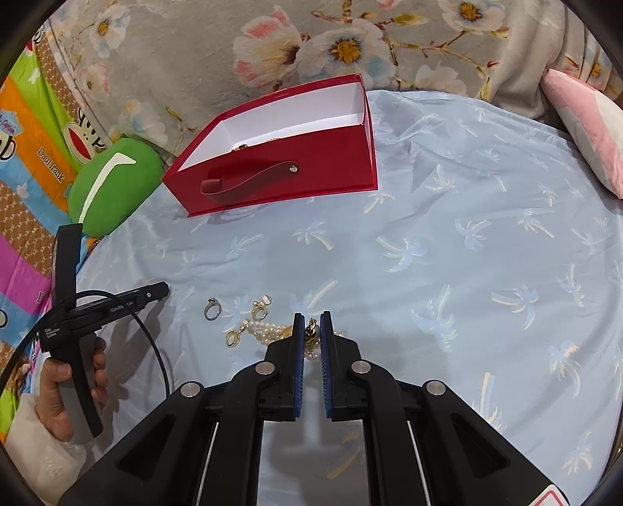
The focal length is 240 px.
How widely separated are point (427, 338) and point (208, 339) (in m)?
0.193

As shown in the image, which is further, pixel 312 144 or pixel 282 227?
pixel 282 227

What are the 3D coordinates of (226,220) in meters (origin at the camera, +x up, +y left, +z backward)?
(0.062, 0.130, -0.340)

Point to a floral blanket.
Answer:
(273, 47)

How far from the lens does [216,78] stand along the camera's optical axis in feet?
1.403

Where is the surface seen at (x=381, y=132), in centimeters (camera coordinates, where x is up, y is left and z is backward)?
(23.5, -12.3, -38.2)

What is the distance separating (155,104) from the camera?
45.4 centimetres

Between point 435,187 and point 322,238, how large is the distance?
153mm

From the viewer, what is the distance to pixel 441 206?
23.7 cm

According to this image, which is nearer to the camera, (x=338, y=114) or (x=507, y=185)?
(x=507, y=185)

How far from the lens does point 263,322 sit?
20.6 centimetres

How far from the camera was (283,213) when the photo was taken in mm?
308

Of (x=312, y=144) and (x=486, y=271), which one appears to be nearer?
(x=486, y=271)

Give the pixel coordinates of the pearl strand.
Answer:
[267,330]

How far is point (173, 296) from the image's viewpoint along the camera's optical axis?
263 mm

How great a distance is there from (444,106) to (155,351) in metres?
0.592

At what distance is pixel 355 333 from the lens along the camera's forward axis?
179 millimetres

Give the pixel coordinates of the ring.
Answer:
[212,308]

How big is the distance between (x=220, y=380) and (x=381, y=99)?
530mm

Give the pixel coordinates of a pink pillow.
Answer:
[588, 129]

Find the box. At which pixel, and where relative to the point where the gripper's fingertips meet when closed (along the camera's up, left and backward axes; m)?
[280, 156], offset (0.165, 0.040, -0.144)

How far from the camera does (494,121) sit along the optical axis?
32.2 cm
